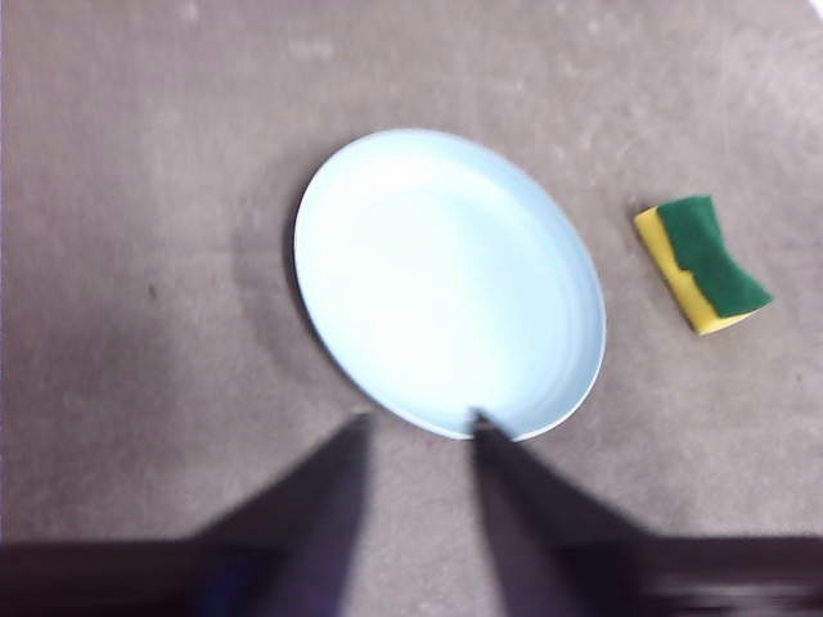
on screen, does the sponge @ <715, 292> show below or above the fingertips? above
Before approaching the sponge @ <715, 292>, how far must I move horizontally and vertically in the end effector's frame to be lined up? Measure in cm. right 21.2 cm / down 6.4 cm
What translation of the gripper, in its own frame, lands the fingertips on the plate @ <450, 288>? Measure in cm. right 1.8 cm / down 4.2 cm / forward 22.6 cm
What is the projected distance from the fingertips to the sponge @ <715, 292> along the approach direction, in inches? 11.2 in
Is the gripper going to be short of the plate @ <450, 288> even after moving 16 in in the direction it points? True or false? false
